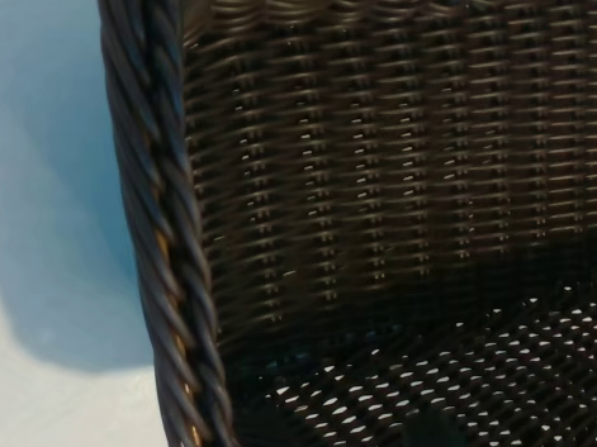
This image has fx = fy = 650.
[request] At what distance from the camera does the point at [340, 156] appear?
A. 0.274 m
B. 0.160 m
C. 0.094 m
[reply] B
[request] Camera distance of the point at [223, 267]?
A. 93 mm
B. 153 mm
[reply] B
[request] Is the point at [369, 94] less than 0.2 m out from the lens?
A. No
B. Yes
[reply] B
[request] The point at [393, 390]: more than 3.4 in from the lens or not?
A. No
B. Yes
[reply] B
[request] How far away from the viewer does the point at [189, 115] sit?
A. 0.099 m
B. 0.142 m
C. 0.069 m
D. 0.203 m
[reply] B
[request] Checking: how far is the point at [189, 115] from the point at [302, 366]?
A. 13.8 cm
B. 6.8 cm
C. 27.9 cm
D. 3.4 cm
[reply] B
